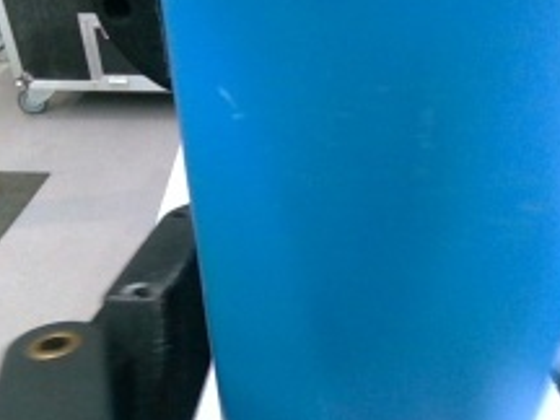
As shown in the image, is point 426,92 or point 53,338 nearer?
point 426,92

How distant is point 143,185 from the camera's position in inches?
65.34

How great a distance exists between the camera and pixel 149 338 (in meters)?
0.073

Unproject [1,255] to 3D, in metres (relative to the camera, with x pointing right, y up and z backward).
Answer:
(-0.675, -0.110, -1.412)

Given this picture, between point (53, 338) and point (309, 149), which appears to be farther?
point (53, 338)

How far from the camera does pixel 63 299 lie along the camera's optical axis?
127.0 centimetres

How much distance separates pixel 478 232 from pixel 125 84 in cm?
210.2

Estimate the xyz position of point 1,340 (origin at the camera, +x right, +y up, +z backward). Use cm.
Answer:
(-56.1, -26.5, -117.4)

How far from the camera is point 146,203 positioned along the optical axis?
1581 millimetres

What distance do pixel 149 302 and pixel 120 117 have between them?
2.090 metres

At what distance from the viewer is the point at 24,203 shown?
5.245ft

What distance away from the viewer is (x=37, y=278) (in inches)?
52.55

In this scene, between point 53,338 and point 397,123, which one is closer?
point 397,123

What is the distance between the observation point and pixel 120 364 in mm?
74

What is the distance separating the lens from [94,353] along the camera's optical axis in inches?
2.72

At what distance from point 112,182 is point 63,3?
68.2 centimetres

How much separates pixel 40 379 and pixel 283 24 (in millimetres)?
48

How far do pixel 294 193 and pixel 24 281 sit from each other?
1.412m

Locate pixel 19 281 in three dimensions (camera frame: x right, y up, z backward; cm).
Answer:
(-59.2, -16.3, -132.5)

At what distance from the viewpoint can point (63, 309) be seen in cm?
124.4
